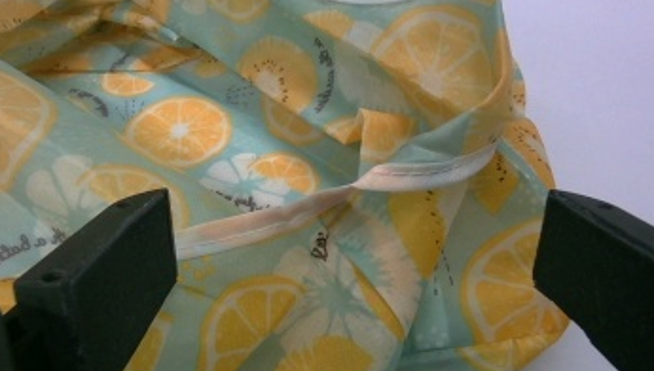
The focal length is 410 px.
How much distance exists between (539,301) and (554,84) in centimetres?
15.8

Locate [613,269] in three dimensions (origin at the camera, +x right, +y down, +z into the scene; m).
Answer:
(0.049, 0.014, 0.071)

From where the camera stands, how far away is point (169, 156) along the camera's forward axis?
0.19 m

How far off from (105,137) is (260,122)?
0.280 feet

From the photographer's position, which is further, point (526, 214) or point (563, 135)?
point (563, 135)

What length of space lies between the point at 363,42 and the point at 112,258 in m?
0.12

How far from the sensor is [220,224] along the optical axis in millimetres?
96

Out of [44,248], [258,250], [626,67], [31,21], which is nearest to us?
[258,250]

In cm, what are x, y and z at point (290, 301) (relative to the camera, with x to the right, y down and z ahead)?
(-0.9, 3.0, 10.6)

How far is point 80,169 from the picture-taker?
0.399 ft

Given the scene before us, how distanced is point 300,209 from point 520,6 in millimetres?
263

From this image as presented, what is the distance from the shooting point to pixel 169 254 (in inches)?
3.27

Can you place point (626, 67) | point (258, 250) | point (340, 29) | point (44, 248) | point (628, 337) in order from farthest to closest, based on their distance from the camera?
point (626, 67) → point (340, 29) → point (44, 248) → point (258, 250) → point (628, 337)

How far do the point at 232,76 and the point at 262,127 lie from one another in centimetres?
3.5

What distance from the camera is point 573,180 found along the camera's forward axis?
0.19 m

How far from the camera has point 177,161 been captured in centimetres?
19.2

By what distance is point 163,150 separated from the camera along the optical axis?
19.6 centimetres

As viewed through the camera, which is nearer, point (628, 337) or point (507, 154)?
point (628, 337)

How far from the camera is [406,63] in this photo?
0.473ft

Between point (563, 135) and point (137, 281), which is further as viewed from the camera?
point (563, 135)

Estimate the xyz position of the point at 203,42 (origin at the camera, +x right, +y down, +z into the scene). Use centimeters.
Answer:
(-6.1, -7.1, 20.2)

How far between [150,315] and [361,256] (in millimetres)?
57

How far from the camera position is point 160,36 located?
0.702 ft
